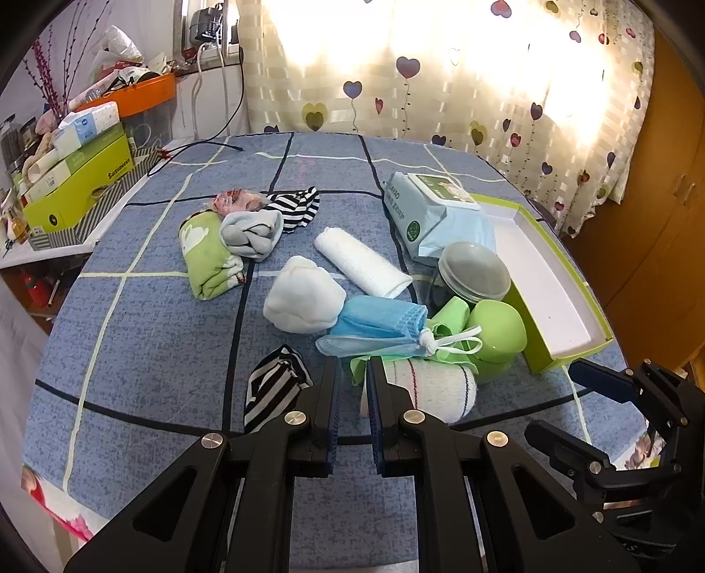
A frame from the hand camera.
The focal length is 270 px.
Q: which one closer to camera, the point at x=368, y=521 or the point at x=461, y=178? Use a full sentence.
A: Measured from the camera, the closer of the point at x=368, y=521 and the point at x=461, y=178 is the point at x=368, y=521.
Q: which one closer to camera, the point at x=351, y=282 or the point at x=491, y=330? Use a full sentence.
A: Measured from the camera, the closer of the point at x=351, y=282 and the point at x=491, y=330 is the point at x=491, y=330.
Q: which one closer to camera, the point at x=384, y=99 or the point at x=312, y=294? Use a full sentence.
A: Measured from the camera, the closer of the point at x=384, y=99 and the point at x=312, y=294 is the point at x=312, y=294.
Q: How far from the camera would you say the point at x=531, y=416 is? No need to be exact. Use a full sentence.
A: The distance between the lens and the point at x=531, y=416 is 19 centimeters.
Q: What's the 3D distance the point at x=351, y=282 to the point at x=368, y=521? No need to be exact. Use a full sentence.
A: The real-world distance between the point at x=351, y=282 and the point at x=368, y=521 is approximately 21 centimeters.
